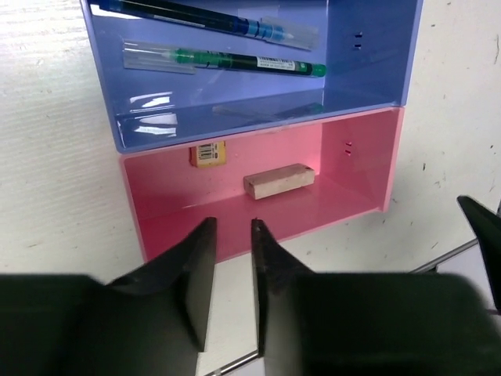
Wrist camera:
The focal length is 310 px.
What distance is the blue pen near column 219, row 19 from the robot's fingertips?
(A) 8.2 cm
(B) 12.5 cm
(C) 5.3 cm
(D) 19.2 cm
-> (B) 12.5 cm
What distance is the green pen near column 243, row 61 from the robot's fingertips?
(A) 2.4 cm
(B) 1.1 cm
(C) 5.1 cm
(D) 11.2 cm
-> (D) 11.2 cm
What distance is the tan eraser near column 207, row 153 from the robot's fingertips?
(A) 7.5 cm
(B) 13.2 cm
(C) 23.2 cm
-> (A) 7.5 cm
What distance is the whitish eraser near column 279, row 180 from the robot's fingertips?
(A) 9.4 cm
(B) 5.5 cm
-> (A) 9.4 cm
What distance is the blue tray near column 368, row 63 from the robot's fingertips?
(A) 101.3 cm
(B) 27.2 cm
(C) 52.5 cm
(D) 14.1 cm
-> (D) 14.1 cm
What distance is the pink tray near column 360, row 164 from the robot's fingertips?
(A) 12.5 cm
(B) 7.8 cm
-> (A) 12.5 cm
